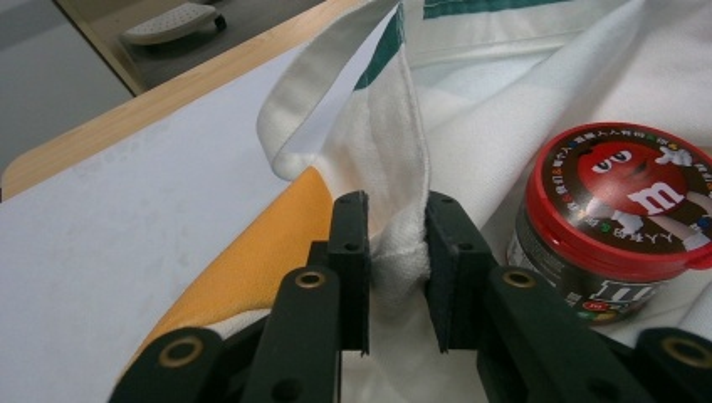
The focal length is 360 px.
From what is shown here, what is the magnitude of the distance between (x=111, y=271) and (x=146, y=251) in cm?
2.5

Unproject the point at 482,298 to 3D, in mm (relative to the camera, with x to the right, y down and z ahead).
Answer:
(27, 20, 75)

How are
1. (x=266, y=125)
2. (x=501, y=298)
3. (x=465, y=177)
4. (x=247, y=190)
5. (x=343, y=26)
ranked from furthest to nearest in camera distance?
(x=247, y=190) → (x=266, y=125) → (x=343, y=26) → (x=465, y=177) → (x=501, y=298)

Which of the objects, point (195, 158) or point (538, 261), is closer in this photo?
point (538, 261)

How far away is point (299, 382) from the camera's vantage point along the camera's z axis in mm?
49

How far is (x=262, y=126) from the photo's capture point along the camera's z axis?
0.690ft

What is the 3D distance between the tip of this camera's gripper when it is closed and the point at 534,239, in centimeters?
7.4

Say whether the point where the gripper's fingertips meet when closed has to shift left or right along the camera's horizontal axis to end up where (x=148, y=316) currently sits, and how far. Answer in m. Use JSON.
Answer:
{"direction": "left", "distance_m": 0.136}

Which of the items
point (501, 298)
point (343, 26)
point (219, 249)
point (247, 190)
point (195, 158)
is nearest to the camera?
point (501, 298)

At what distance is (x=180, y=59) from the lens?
5.053 ft

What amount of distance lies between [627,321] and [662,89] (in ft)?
0.371

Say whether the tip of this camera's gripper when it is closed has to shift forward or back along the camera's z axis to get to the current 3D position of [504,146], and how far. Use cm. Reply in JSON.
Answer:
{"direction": "forward", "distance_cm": 3.1}

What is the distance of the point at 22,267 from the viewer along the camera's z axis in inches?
10.16

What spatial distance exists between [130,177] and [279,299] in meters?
0.286

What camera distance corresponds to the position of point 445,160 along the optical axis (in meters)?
0.161

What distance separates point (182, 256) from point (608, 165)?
0.786 feet

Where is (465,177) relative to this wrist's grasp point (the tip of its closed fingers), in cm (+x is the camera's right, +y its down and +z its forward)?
(3.4, -1.6, 3.4)

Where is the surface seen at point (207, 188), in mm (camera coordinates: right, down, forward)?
(-110, -9, 271)

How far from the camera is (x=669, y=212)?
0.400 ft

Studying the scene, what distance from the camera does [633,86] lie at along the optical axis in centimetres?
17.9

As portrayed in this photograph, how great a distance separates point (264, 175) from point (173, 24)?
1602 mm

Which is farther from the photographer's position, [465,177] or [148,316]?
[148,316]

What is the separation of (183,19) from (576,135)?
1.763 meters

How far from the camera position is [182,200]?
0.880ft

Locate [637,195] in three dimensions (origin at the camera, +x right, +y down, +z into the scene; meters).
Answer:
(0.099, -0.002, 0.127)

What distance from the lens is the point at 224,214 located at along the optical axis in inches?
10.00

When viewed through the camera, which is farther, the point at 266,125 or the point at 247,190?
the point at 247,190
